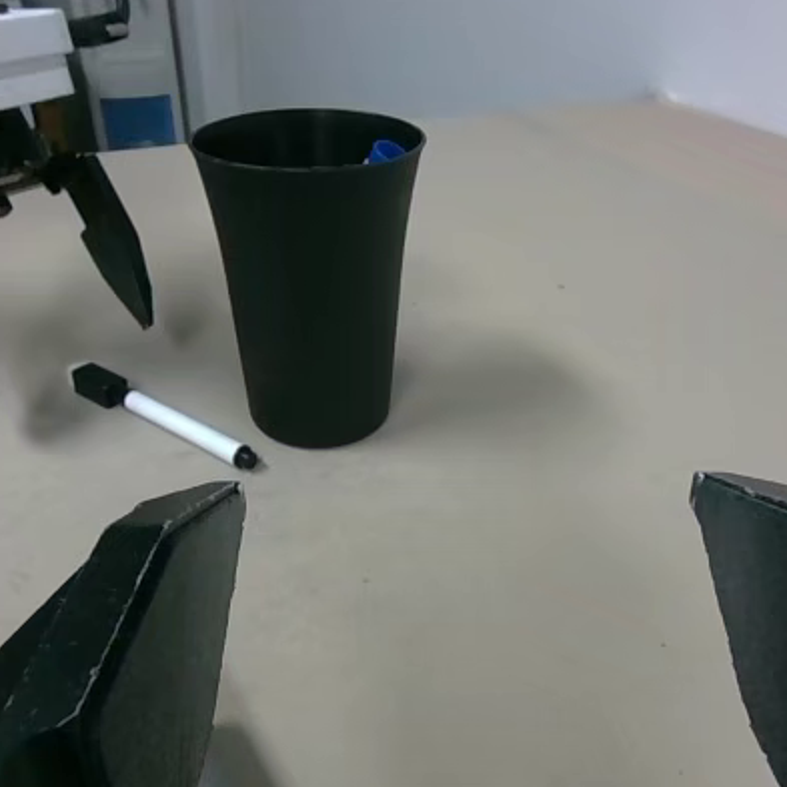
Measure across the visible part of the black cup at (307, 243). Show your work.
Physical size ≈ 12.1 cm
Edges: (307, 111), (307, 447)
Size in the image = 447 - 111 = 336 px
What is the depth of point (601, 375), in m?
0.34
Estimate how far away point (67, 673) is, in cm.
6.3
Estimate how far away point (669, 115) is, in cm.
77.7
